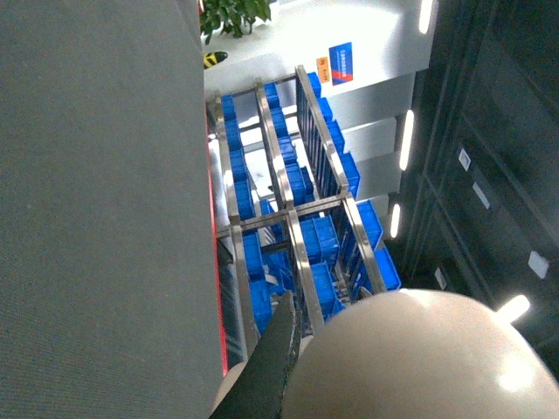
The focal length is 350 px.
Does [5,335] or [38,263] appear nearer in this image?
[5,335]

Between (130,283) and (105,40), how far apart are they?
1.253ft

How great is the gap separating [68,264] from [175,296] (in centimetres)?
22.5

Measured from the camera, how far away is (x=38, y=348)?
0.271m

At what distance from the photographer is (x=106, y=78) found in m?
0.507

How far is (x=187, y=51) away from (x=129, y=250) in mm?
847

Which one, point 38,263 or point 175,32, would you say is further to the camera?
point 175,32

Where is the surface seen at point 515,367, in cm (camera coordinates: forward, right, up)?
(6.7, 4.4, -2.9)

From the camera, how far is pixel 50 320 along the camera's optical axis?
0.289 metres

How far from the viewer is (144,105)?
627mm

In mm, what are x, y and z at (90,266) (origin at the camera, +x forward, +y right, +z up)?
(357, -201, -50)

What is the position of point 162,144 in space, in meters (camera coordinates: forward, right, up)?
(0.660, -0.236, 0.138)

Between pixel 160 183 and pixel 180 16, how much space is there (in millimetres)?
783

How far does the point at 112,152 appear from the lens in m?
0.466

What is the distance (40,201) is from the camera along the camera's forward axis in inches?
12.35

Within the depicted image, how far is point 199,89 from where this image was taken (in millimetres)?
1095

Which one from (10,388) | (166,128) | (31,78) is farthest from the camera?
(166,128)

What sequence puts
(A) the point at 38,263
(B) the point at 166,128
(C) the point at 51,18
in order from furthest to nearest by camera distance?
(B) the point at 166,128 > (C) the point at 51,18 > (A) the point at 38,263

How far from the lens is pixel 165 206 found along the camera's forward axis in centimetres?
59.4

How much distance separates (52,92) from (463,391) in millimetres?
453

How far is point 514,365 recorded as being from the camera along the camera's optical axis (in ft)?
0.222
